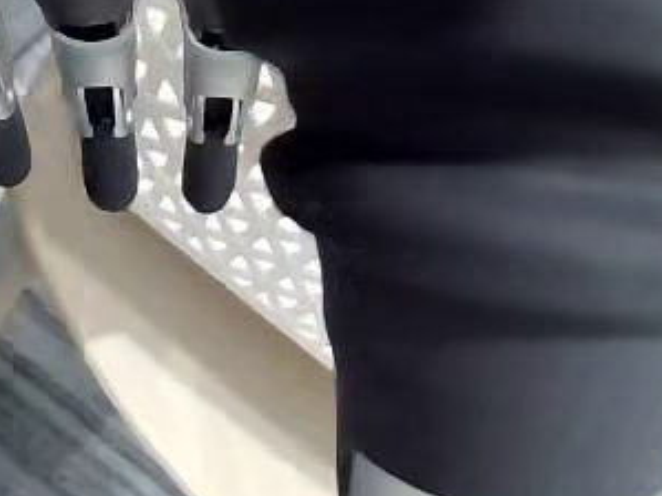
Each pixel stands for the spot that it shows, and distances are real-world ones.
[request] how far pixel [512, 395] from pixel [446, 384]
[reply] 0.6 cm.
[request] I'd like the distance from the camera to pixel [607, 426].
(a) 6.5 cm
(b) 2.4 cm
(c) 3.9 cm
(d) 10.9 cm
[reply] a
[request] How far from the camera would you say pixel [446, 384] is?
(a) 3.9 cm
(b) 6.5 cm
(c) 2.3 cm
(d) 11.0 cm
[reply] b
[request] Pixel [359, 322] closer than 4 cm to the lens?
(a) Yes
(b) No
[reply] b
[request] distance from camera to pixel [512, 395]?
(a) 1.9 cm
(b) 6.4 cm
(c) 1.0 cm
(d) 3.5 cm
[reply] b
[request] How far into the scene is pixel [483, 448], counting from the camera?
(a) 3.7 cm
(b) 12.3 cm
(c) 6.7 cm
(d) 22.5 cm
[reply] c
